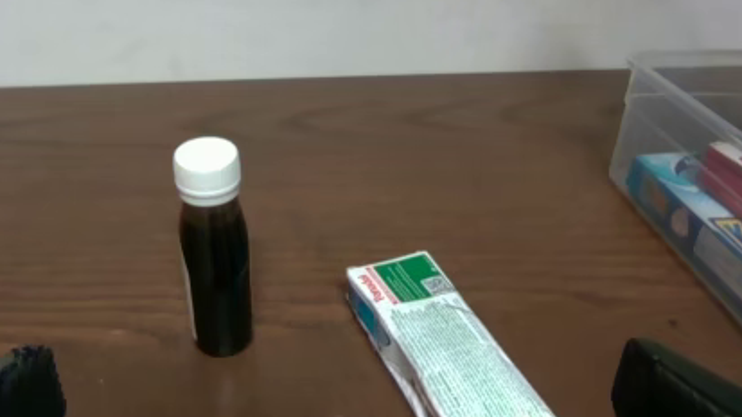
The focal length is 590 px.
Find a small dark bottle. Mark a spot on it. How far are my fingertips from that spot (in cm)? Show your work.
Where the fingertips would meet: at (318, 371), depth ~ 9.5 cm
Small dark bottle: at (205, 160), depth ~ 25.8 cm
Ahead = object depth - fingertip depth = 25.8 - 9.5 = 16.3 cm
Right of the fingertips ~ -5.1 cm
Down from the fingertips ~ -3.5 cm
Straight-line distance = sqrt(ahead**2 + right**2 + down**2) = sqrt(16.3**2 + (-5.1)**2 + (-3.5)**2) = 17.4 cm
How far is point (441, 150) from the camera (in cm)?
49.4
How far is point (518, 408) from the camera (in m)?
0.250
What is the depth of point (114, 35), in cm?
57.4
